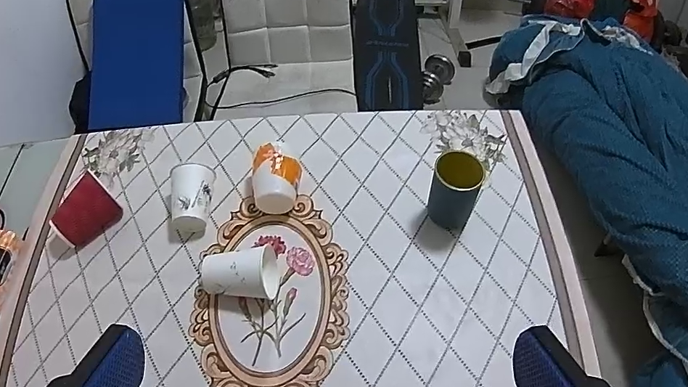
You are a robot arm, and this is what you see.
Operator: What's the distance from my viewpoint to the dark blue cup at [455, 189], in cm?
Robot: Approximately 55.2 centimetres.
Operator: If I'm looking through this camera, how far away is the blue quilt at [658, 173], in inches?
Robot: About 42.4 inches from the camera.
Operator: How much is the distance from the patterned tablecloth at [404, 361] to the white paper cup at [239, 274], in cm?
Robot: That's roughly 23.0 centimetres.
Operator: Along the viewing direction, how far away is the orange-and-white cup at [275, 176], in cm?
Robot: Estimated at 62.1 centimetres.
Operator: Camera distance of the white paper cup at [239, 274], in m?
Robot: It's roughly 0.537 metres from the lens.
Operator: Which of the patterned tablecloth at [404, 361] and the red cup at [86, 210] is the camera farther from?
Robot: Probably the red cup.
